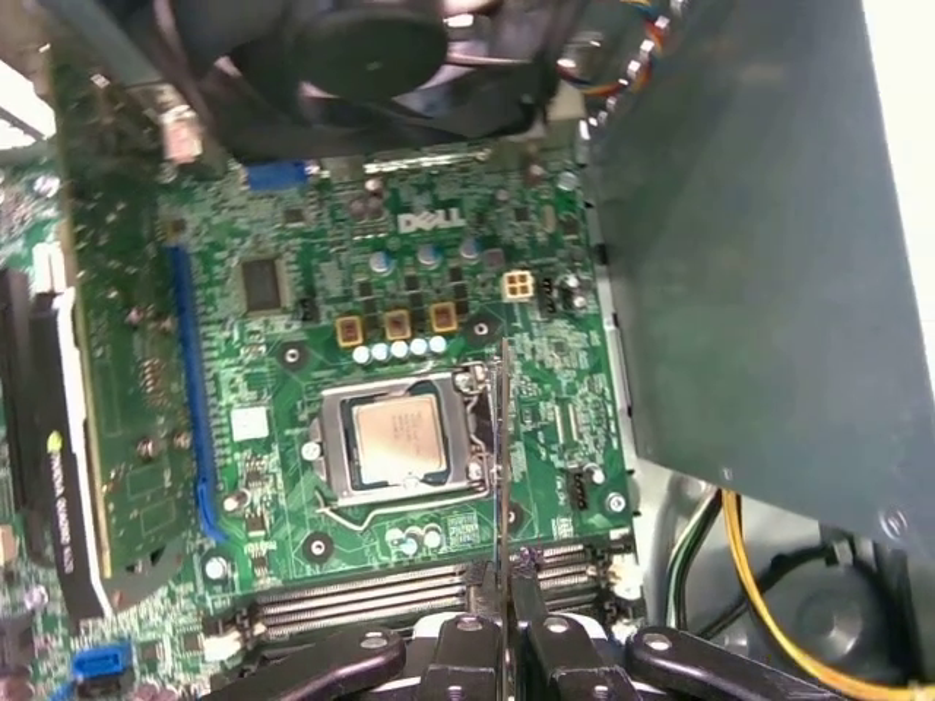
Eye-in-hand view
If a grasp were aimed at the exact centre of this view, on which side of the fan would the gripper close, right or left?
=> right
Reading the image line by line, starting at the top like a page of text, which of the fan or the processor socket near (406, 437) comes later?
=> the processor socket
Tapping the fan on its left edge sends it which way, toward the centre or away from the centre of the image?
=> toward the centre
